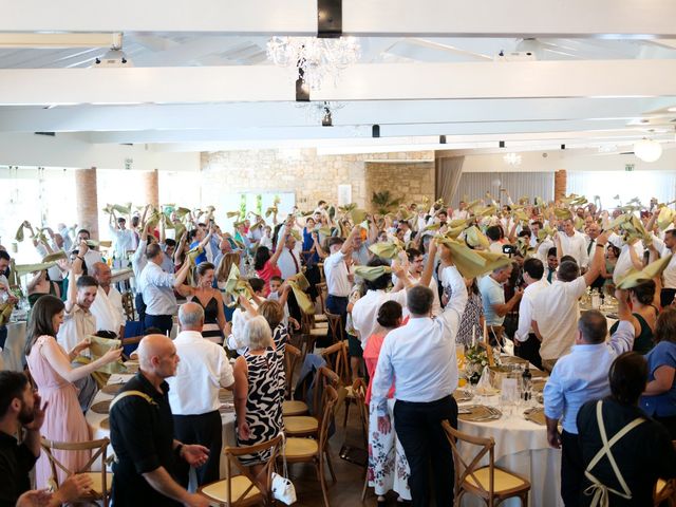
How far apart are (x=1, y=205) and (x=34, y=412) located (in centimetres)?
1135

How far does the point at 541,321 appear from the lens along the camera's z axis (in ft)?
18.9

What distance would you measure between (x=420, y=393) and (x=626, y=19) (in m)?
2.41

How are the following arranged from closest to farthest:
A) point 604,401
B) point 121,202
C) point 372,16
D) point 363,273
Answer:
point 604,401 < point 372,16 < point 363,273 < point 121,202

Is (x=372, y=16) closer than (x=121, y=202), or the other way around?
(x=372, y=16)

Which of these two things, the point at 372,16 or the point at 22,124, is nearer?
the point at 372,16

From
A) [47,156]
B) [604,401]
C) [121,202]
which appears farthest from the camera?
[121,202]

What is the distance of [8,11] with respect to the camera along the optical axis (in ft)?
12.3

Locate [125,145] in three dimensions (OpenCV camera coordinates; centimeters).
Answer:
(-485, -247, 1566)

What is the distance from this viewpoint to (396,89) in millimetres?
6109

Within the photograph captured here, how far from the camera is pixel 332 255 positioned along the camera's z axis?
819 cm

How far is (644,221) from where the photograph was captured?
43.3 feet

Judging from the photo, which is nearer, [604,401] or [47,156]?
[604,401]

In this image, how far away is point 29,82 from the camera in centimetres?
623

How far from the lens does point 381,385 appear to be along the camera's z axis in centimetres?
434

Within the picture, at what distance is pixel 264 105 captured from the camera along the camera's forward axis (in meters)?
8.70

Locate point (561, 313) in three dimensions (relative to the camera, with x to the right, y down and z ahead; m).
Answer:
(1.85, 0.49, 5.70)

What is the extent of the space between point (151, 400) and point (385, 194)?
18.4 metres

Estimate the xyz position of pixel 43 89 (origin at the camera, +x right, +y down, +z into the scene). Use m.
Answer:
(-2.66, -1.49, 6.22)

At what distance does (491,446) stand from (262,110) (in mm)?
5909

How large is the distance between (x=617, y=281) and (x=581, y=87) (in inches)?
87.5

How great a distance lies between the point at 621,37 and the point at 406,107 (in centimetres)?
471

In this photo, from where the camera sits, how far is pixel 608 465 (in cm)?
311
